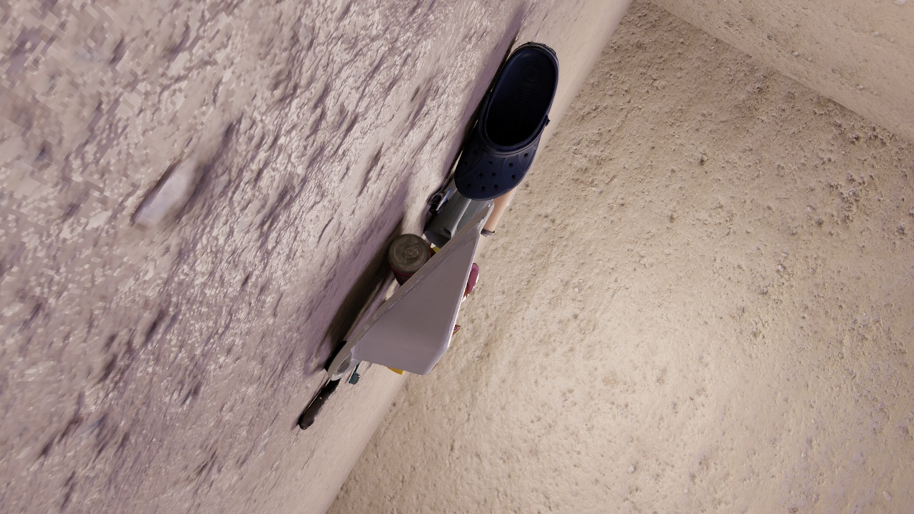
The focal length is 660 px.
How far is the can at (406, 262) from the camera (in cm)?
93.6
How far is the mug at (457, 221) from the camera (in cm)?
108.4
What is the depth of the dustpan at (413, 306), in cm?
90.7
